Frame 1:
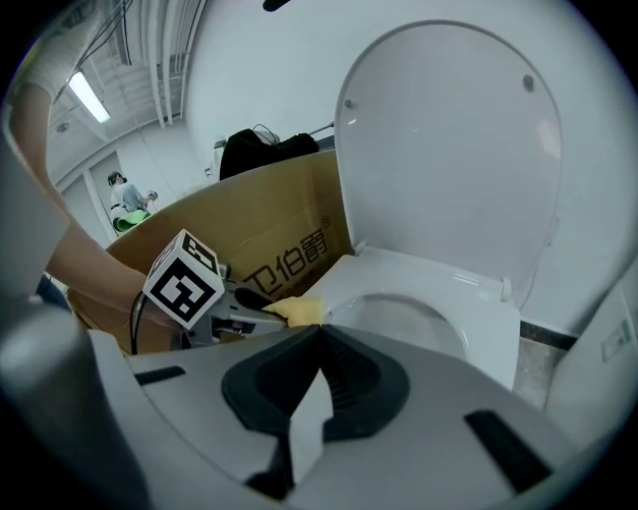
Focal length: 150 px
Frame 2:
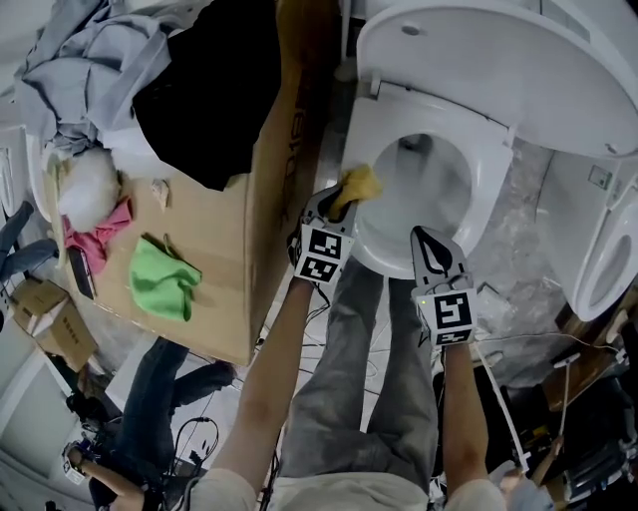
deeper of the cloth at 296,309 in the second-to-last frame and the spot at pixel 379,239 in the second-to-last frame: spot at pixel 379,239 in the second-to-last frame
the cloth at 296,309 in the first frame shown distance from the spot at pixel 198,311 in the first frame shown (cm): 13
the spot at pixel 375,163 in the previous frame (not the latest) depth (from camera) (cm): 23
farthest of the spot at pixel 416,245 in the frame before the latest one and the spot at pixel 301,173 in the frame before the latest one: spot at pixel 301,173 in the frame before the latest one
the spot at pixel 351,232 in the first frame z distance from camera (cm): 35
